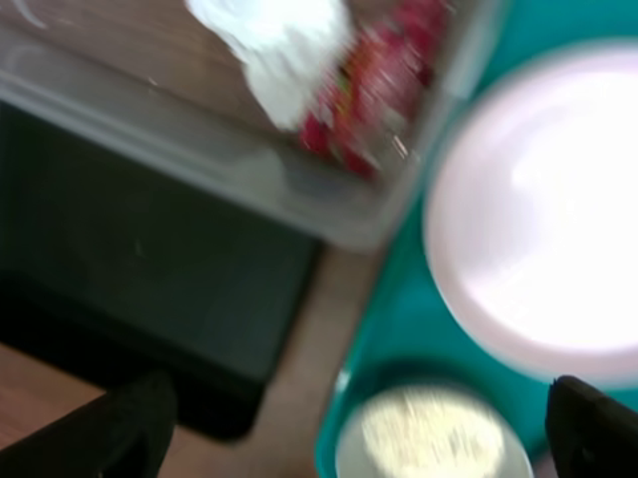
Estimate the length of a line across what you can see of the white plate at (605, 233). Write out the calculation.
Actual size ≈ 20.2 cm
Edges: (605, 44), (605, 383)
Apparent size = 383 - 44 = 339 px
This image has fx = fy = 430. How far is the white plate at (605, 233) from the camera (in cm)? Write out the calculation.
Distance from the camera = focal length * actual size / apparent size = 430 * 20.2 / 339 = 25.6 cm
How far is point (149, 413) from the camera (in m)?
0.084
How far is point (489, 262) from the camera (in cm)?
27.2
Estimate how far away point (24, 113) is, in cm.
30.3
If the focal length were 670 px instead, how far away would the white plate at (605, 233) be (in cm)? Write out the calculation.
Distance from the camera = focal length * actual size / apparent size = 670 * 20.2 / 339 = 39.9 cm
